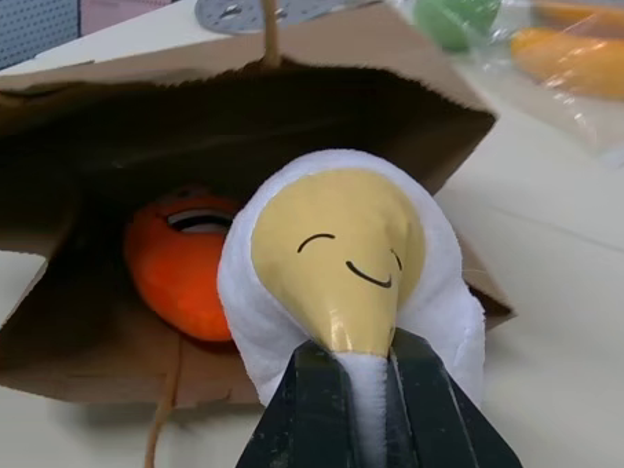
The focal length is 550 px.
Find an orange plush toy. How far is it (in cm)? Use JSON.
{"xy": [186, 262], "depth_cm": 20.1}
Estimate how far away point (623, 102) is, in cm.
35.5
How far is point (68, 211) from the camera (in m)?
0.216
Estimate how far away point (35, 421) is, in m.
0.226
